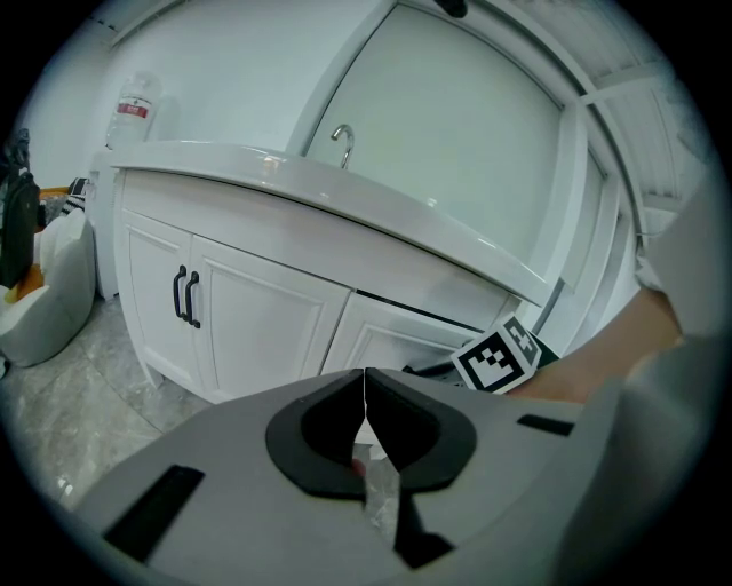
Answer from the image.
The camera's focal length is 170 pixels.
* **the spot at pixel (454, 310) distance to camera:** 28.3 cm.
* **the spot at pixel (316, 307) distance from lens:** 27.0 cm.
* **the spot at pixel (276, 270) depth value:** 24.7 cm.
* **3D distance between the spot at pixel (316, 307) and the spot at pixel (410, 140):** 93.4 cm.
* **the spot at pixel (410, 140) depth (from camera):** 68.3 cm.
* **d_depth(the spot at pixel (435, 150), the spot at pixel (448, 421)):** 65.7 cm.
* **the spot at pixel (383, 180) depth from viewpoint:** 75.0 cm.
